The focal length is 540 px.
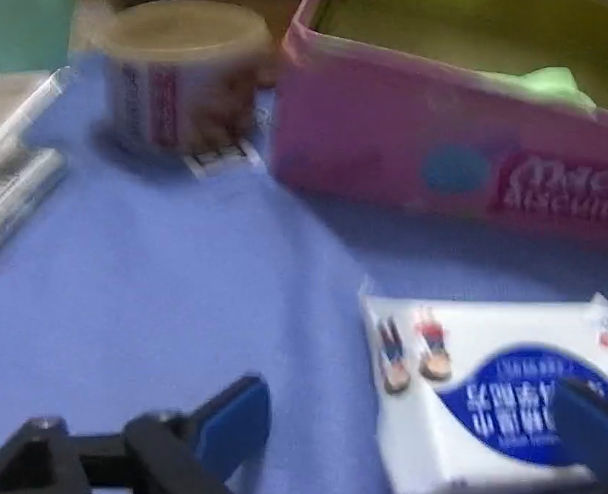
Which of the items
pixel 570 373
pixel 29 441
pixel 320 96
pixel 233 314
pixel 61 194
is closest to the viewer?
pixel 29 441

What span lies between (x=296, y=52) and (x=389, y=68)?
3.6 cm

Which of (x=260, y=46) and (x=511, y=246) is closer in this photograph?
(x=511, y=246)

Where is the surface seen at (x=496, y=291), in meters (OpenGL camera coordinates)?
(0.074, -0.017, -0.199)

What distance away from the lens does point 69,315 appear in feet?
0.577

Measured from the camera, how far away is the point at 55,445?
0.082 m

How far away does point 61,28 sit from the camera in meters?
0.301

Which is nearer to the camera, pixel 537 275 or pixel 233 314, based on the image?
pixel 233 314

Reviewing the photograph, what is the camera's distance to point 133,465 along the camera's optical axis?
0.086 metres

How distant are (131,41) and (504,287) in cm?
20.1

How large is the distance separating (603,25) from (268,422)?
463 mm

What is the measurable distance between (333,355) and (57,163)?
15.6 cm

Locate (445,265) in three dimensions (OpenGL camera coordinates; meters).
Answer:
(0.055, -0.007, -0.207)

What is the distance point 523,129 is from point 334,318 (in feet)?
0.332

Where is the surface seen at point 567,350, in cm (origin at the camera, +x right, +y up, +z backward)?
(8.7, -3.5, -16.2)

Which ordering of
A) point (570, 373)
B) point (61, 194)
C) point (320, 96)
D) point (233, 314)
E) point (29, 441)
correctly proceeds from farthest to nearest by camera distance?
1. point (61, 194)
2. point (320, 96)
3. point (233, 314)
4. point (570, 373)
5. point (29, 441)

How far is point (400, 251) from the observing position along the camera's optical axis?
0.210 m

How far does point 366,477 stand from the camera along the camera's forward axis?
14.1cm

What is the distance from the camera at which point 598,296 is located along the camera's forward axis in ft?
0.601

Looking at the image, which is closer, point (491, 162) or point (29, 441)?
point (29, 441)

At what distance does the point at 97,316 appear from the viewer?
17.6 centimetres

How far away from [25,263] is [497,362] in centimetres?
17.6

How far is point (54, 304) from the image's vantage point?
0.586ft
